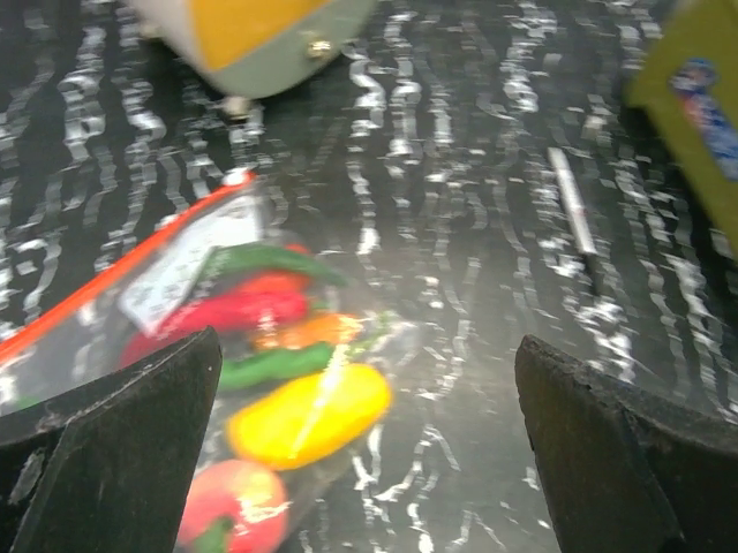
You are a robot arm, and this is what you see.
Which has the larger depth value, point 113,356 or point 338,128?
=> point 338,128
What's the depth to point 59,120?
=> 45.7 cm
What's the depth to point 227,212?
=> 44.5 cm
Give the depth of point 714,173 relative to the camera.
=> 46.9 cm
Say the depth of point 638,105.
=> 54.3 cm
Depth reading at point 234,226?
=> 43.9 cm
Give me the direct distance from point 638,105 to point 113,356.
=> 57.8 cm
